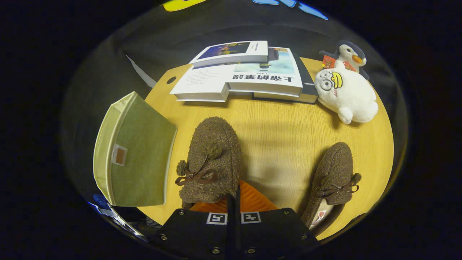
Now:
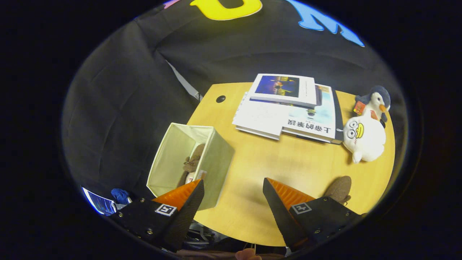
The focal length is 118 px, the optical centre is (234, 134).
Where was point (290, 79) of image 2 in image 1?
[239, 44]
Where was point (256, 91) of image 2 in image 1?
[199, 57]
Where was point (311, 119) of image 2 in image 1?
[264, 71]
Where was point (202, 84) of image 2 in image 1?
[158, 72]
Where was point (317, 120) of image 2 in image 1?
[272, 71]
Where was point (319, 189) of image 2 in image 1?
[304, 169]
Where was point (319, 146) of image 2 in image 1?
[285, 107]
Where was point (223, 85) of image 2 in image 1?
[177, 68]
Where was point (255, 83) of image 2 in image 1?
[200, 53]
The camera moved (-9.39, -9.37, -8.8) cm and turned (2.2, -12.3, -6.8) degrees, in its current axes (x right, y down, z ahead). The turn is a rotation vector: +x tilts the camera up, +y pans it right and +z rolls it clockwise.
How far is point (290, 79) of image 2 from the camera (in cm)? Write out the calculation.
In image 1: (239, 44)
Lens distortion: too large to triangulate
Estimated depth ≈ 37.1 cm
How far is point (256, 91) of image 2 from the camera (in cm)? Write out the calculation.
In image 1: (199, 57)
Lens distortion: too large to triangulate
Estimated depth ≈ 40.4 cm
